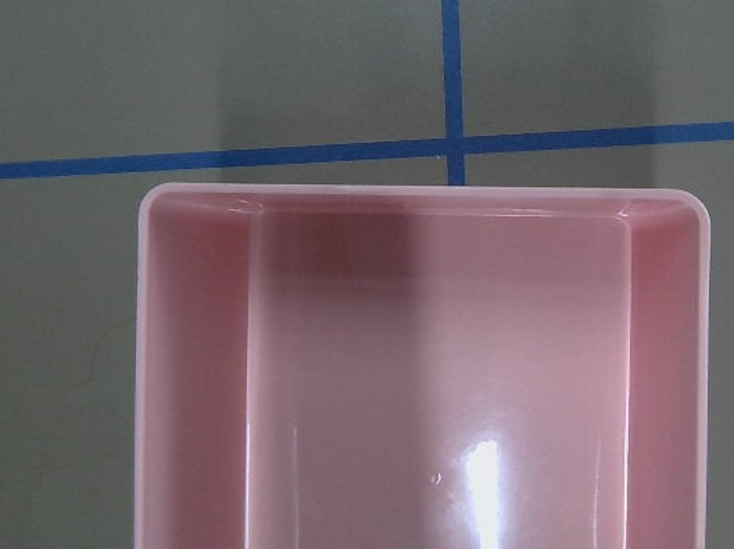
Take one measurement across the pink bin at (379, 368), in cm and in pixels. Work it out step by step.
True size ≈ 24.7 cm
Edge pixels: (138, 366), (705, 366)
Apparent size = 705 − 138 = 567 px
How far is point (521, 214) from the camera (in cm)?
36.6
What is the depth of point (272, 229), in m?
0.383
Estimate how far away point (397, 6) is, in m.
0.379
